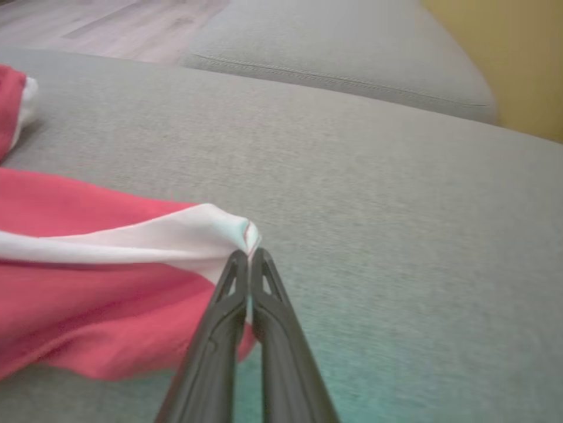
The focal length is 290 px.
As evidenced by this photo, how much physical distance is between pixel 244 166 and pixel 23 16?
2.31 m

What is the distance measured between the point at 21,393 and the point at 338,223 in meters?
0.17

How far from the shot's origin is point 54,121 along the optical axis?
0.669 ft

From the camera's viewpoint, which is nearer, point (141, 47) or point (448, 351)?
point (448, 351)

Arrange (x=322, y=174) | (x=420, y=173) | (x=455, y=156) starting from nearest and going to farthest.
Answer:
(x=322, y=174) → (x=420, y=173) → (x=455, y=156)

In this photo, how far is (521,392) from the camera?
0.427 feet

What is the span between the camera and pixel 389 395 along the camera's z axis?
0.391ft

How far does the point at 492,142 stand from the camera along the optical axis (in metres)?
0.30

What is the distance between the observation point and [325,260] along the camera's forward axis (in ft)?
0.52

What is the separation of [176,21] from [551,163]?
198.3 centimetres

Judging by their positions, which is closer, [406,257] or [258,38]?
[406,257]

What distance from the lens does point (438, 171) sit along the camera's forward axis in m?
0.24

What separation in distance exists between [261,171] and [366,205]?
0.07 metres

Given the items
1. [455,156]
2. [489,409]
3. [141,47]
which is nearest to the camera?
[489,409]

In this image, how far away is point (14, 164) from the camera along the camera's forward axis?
0.546 feet

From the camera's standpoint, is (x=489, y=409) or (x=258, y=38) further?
(x=258, y=38)

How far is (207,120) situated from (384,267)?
16.9cm

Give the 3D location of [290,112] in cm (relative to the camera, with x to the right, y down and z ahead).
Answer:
(0.7, -8.7, 26.7)

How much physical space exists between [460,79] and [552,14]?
0.15 metres

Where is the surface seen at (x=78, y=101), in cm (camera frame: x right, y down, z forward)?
(-17.1, -9.4, 23.0)

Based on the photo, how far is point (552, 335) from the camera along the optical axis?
15.3cm

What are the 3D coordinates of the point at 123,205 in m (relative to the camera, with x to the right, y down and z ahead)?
(-0.073, -0.003, 0.127)

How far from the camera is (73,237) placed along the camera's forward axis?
0.11 metres
